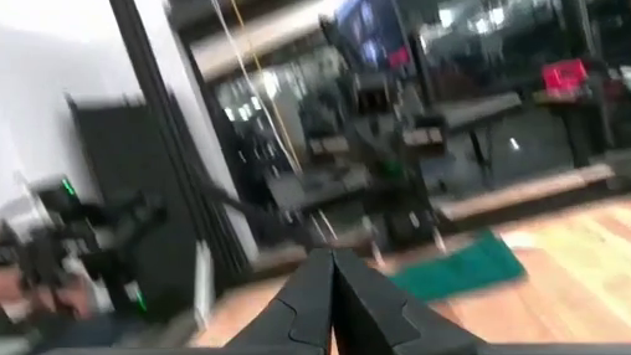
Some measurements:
Prompt: Roughly how far is the point at x=177, y=341 from the point at x=293, y=50 in the actual scene?
A. 3.34 m
B. 1.68 m
Response: A

Prompt: Need to know the nearer one: the point at x=293, y=50 or the point at x=15, y=143.
A. the point at x=293, y=50
B. the point at x=15, y=143
Response: B

Prompt: Tell me the distance between the camera and the point at x=512, y=53.
A. 5.12 m
B. 3.58 m
C. 2.50 m
Response: B

Prompt: If you measured from the camera, how much farther would the point at x=297, y=55 be than the point at x=177, y=341?
A. 6.28 m
B. 1.47 m
C. 3.04 m
Response: C

Prompt: Distance of the point at x=600, y=328 from the lens?
A. 0.38 m
B. 0.23 m
Response: A

Prompt: What distance separates the point at x=175, y=129 from the camera?
A. 0.73 m
B. 0.45 m
C. 1.17 m
Response: A

Prompt: The point at x=15, y=143 from the point at x=175, y=129, distance?
A. 5.34 m
B. 2.56 m
Response: B

